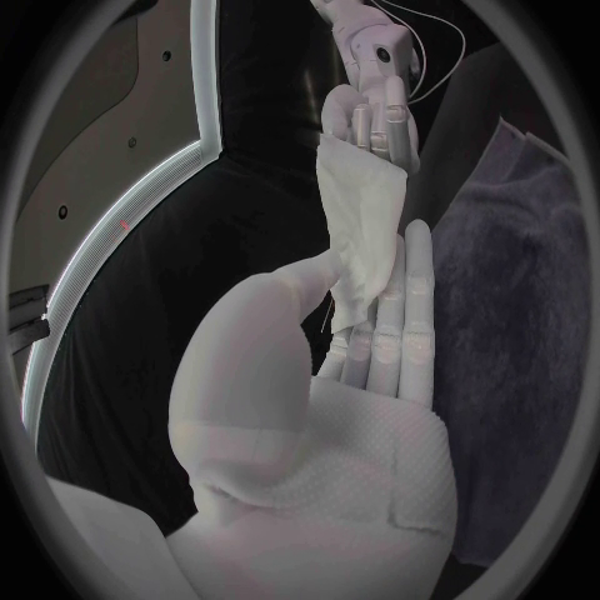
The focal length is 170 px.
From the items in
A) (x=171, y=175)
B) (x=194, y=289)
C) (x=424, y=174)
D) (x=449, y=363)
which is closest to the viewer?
(x=449, y=363)

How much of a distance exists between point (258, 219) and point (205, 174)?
695 millimetres

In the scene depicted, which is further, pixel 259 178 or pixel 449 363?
pixel 259 178

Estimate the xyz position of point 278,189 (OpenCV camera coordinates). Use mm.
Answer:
(-164, -626, 1084)

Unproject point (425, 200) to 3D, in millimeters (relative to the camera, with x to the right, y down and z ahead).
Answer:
(268, -174, 283)

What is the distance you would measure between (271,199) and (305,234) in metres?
0.331

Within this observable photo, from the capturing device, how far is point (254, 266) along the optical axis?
817mm

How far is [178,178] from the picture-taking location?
3.283 feet

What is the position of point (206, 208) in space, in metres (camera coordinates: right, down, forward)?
(-0.617, -0.486, 0.944)

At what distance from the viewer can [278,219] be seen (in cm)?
96.7

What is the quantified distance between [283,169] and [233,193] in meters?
0.407

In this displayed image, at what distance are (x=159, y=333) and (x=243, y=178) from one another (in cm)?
101.7

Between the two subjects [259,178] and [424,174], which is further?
[259,178]

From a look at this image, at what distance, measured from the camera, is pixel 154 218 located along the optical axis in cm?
86.1

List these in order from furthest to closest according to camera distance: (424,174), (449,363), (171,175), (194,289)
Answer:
(171,175) > (194,289) > (424,174) > (449,363)

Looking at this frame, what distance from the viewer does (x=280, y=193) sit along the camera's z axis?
1.070 metres

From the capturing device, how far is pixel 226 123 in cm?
107.8

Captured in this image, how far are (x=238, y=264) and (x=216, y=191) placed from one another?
23.10 inches

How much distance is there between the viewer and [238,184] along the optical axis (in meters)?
1.071

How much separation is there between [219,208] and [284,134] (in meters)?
0.614

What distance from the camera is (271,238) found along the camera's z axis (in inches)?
35.59

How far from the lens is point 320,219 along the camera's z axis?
1007mm
